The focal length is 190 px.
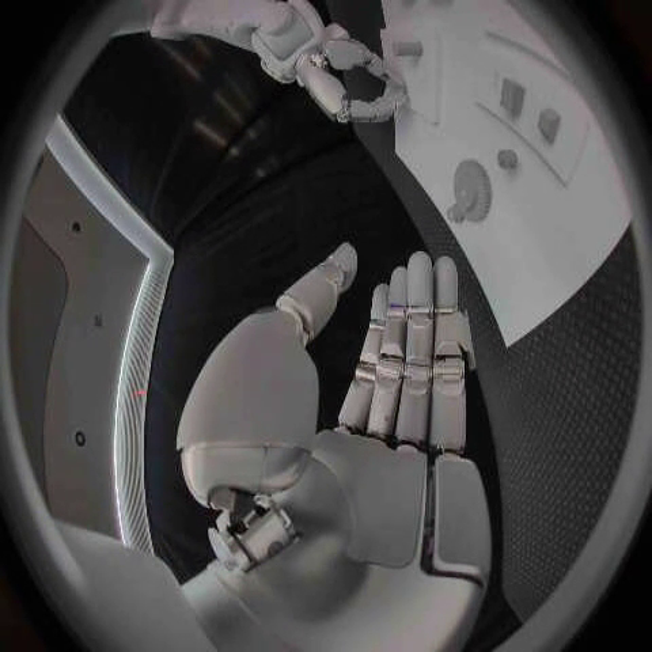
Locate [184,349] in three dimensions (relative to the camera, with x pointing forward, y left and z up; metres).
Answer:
(1.124, 1.062, -0.133)

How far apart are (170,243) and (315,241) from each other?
1.77 metres

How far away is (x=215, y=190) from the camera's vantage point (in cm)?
125.0

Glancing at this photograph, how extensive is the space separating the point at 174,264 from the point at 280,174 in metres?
1.32

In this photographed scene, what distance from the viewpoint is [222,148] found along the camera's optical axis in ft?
3.25

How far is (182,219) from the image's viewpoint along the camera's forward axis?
4.447ft

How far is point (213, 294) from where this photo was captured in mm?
1164

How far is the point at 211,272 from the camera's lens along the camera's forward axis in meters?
1.24

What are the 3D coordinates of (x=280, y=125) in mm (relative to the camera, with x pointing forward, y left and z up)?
(970, 333, 1109)

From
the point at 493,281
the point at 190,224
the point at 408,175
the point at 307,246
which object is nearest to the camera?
the point at 493,281

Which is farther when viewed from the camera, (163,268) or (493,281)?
(163,268)

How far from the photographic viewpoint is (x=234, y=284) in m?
1.12

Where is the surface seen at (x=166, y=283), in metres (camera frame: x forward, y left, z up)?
(1.462, 1.664, 0.361)

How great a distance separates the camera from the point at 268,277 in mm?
1046

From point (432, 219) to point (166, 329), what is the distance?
6.236ft

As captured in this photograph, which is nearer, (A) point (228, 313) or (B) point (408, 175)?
(B) point (408, 175)

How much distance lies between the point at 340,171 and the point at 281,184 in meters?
0.47

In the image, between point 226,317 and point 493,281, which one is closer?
point 493,281

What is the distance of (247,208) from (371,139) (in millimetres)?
1277

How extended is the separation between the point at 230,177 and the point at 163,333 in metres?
1.22

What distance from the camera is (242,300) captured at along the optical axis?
106.0cm

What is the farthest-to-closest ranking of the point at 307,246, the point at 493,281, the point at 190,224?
the point at 190,224
the point at 307,246
the point at 493,281

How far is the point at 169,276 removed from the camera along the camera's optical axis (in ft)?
4.91
